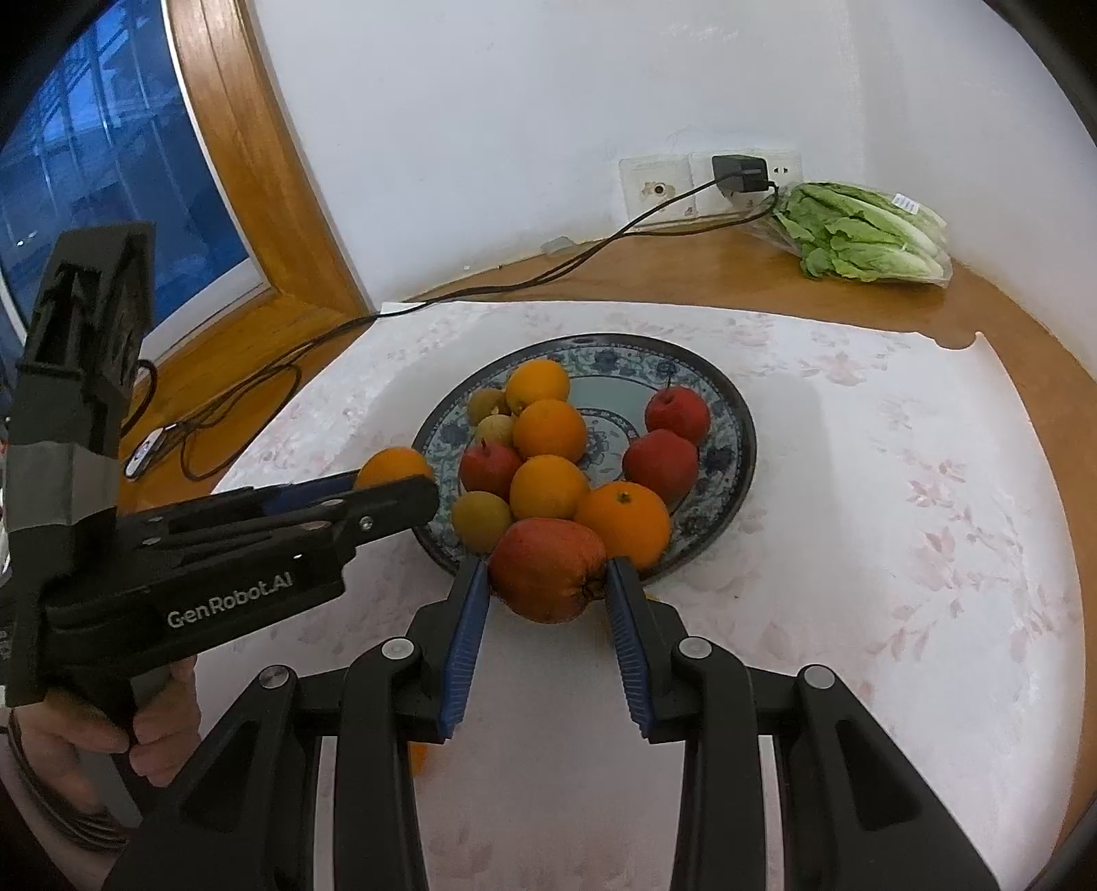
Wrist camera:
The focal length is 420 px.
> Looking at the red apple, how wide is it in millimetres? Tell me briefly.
The red apple: about 28mm.
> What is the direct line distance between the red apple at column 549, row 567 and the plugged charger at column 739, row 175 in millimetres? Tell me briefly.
Somewhere around 460mm.
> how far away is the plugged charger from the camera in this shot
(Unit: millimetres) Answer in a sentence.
I'd say 345mm.
